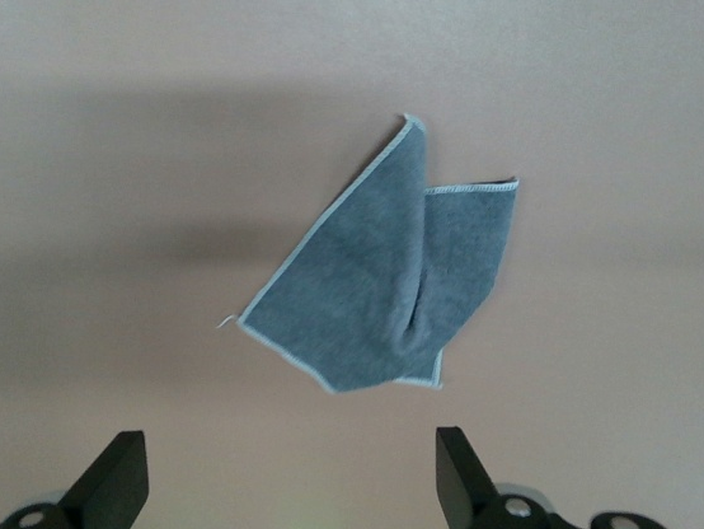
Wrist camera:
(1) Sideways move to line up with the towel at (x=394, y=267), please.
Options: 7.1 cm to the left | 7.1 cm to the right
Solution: 7.1 cm to the right
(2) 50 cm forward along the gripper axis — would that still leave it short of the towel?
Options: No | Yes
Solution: No
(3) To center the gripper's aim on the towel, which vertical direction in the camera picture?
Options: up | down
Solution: up
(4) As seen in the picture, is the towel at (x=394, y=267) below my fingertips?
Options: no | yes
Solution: no
